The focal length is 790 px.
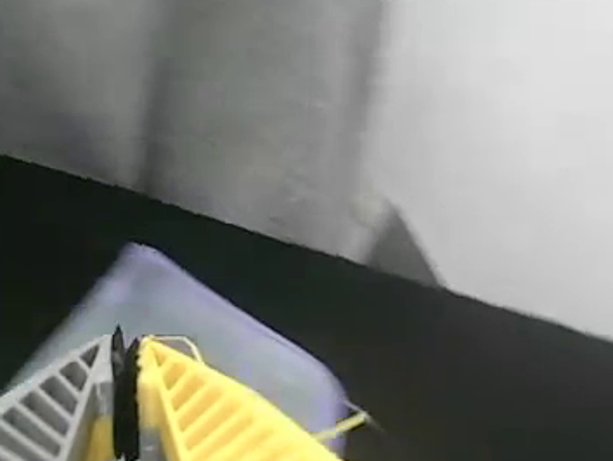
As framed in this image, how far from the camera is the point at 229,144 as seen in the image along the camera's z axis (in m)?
0.571

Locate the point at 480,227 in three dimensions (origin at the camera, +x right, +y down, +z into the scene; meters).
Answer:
(0.246, -0.004, 1.169)

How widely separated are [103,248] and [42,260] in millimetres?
42

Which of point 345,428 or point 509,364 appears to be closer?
point 345,428

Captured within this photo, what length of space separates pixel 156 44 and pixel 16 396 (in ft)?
1.414

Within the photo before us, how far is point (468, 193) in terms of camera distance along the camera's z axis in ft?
3.792

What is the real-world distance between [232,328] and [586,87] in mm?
716

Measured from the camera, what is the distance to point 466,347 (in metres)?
0.528

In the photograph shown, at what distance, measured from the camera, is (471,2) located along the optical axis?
39.53 inches

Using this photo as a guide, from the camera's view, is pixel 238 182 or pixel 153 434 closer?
pixel 153 434

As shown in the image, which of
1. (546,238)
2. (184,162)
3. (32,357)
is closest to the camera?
(32,357)

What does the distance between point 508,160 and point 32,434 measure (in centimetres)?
105.2

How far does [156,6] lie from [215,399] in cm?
41.9

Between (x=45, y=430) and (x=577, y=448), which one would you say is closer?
(x=45, y=430)

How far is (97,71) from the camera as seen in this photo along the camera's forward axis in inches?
19.29

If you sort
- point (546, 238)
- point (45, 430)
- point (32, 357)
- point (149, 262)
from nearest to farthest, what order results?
point (45, 430) < point (32, 357) < point (149, 262) < point (546, 238)

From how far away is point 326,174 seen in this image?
60.2 centimetres

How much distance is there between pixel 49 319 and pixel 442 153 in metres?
0.868

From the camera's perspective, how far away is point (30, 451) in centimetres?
9.6

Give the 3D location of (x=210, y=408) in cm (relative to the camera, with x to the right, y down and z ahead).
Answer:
(-1.4, 2.5, 11.1)

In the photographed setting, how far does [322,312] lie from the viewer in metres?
0.488

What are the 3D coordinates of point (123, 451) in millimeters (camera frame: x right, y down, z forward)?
(-28, 34, 121)

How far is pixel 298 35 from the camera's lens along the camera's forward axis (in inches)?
21.12
